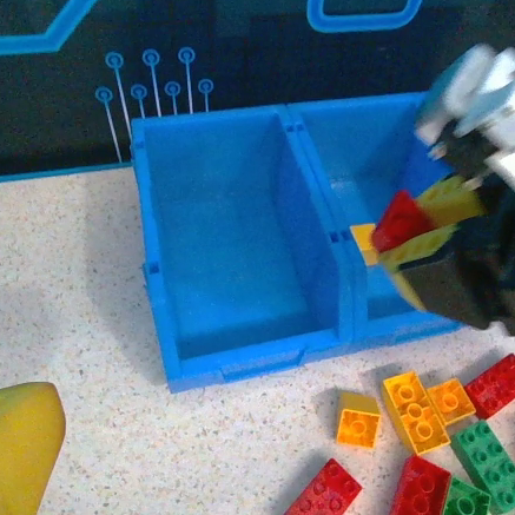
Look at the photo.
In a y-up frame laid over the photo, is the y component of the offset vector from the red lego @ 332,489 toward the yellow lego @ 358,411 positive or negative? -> positive
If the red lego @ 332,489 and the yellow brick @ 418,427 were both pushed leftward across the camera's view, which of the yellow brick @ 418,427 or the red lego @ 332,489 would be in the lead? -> the red lego
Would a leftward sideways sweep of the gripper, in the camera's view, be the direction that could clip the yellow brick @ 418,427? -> no
